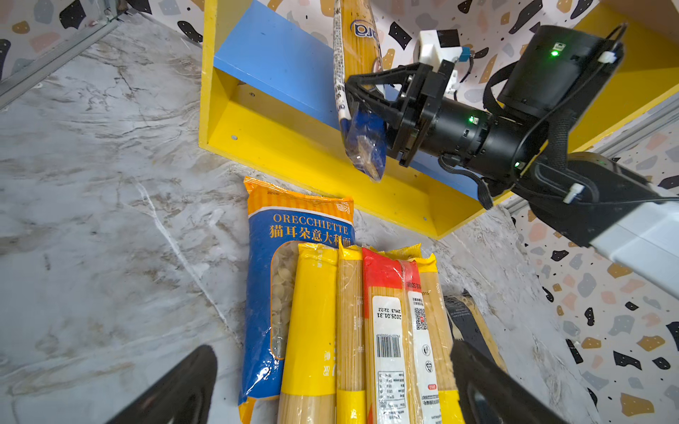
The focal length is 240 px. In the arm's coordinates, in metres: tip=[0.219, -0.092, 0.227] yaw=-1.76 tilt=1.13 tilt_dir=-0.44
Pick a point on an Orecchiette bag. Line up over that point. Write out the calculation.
Orecchiette bag: at (293, 218)
Spot straight below the gripper: (242, 384)
Offset right in the picture ≈ 0.027 m
Offset up in the picture ≈ 0.175 m
Picture right, in the arm's axes = (cos(yaw), sin(yaw)) = (cos(-1.76), sin(-1.76)) = (-0.188, -0.982)
Picture up, in the arm's axes = (-sin(yaw), cos(yaw)) = (0.982, -0.188)
Move = offset right * picture right + offset up * picture up = 0.027 * (-0.188, -0.982) + 0.175 * (0.982, -0.188) = (0.167, -0.059) m
New position = tip + move = (0.219, -0.092) + (0.167, -0.059) = (0.386, -0.151) m
Distance to move = sqrt(0.167^2 + (-0.059)^2) = 0.177 m
Lined up to begin with (within 0.02 m)? 0.177 >= 0.02, so no
